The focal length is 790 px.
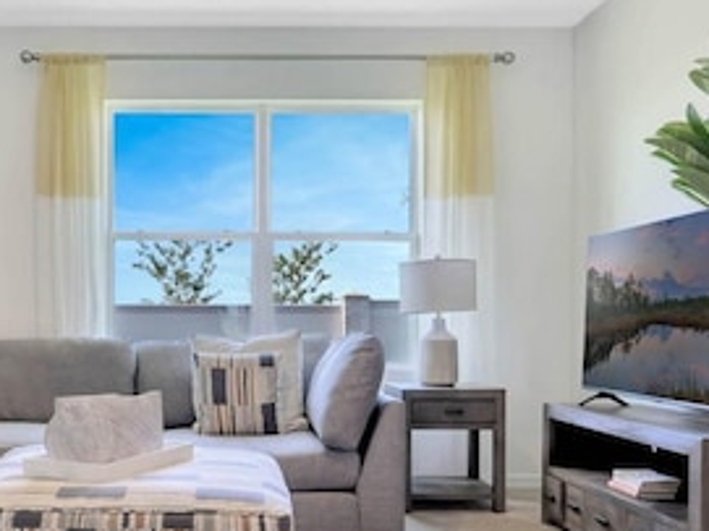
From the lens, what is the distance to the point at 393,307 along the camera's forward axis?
436cm

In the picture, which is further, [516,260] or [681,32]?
[516,260]

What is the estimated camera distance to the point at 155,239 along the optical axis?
13.7 ft

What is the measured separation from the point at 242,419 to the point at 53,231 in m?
1.44

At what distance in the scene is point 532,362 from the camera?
4.42 m

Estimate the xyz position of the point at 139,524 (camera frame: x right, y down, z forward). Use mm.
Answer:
(-505, 612, 1772)

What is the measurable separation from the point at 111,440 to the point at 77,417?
11 cm

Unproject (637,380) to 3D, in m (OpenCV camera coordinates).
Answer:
(1.06, 0.46, 3.32)

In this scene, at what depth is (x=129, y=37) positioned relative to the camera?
162 inches

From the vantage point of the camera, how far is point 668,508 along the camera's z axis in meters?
2.90

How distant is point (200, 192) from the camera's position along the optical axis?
424cm

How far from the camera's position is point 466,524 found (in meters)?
3.56

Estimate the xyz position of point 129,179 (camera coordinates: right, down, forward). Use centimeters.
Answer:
(-122, -47, 418)

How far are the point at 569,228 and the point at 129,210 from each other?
7.65 ft

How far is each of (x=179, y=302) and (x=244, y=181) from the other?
74 cm

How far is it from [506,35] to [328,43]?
0.93 metres

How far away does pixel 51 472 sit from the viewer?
6.47 feet

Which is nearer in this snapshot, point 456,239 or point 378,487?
point 378,487

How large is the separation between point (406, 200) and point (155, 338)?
1.55 metres

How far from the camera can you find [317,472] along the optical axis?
10.2 ft
